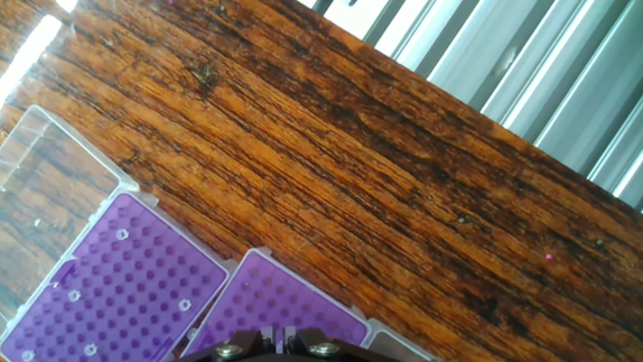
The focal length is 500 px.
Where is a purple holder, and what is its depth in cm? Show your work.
Pixel: (111, 315)
Opposite edges: (59, 268), (167, 355)
Apparent size = √((167 - 59)² + (355 - 268)²) = 139 px
Actual size ≈ 8.1 cm
Distance = focal length × actual size / apparent size = 500 × 8.1 / 139 = 29.1 cm
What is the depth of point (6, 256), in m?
0.346
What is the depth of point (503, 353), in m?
0.321
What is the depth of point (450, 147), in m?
0.329
